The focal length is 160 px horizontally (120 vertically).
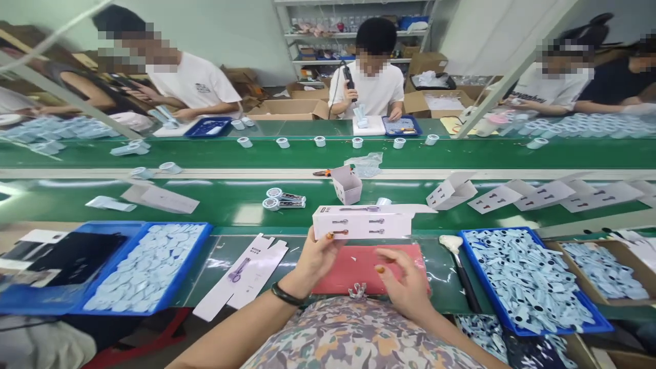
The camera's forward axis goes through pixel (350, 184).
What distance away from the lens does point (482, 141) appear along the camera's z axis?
941mm

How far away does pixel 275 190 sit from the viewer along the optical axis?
69.0 cm

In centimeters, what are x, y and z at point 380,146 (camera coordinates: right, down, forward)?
(17.8, -29.7, 95.2)

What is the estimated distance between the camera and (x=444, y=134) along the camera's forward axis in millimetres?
996

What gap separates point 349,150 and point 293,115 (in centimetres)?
99.1

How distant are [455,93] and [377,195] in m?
1.561

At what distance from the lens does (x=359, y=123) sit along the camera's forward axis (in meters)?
1.026

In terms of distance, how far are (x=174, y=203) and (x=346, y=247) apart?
0.704m

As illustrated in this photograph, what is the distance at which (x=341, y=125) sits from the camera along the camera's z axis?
46.90 inches

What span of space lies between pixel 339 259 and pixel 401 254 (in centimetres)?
31.6

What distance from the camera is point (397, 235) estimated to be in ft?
1.082

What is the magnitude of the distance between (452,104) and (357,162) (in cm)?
146.6

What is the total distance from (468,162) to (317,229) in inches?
39.52

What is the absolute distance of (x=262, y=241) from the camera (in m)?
0.593

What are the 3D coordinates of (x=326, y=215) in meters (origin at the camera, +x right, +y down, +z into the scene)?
(-0.048, 0.082, 0.324)

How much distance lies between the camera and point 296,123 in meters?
1.121

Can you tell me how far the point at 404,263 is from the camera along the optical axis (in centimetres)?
28.7

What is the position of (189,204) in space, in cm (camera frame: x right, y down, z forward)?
(-68.3, 11.4, 69.1)
